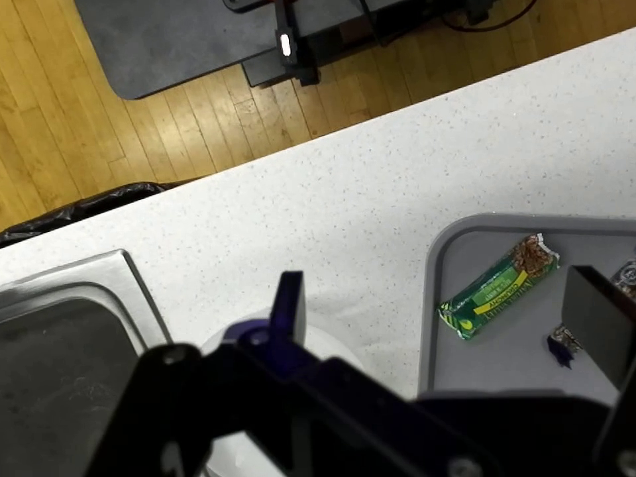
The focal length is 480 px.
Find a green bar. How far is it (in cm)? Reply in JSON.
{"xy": [499, 287], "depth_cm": 50.1}
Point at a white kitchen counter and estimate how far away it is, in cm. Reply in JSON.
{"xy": [346, 198], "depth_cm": 51.7}
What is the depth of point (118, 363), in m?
0.617
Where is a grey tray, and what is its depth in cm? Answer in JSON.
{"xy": [485, 365], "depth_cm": 55.2}
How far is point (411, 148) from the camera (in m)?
0.501
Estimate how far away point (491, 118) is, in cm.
49.0
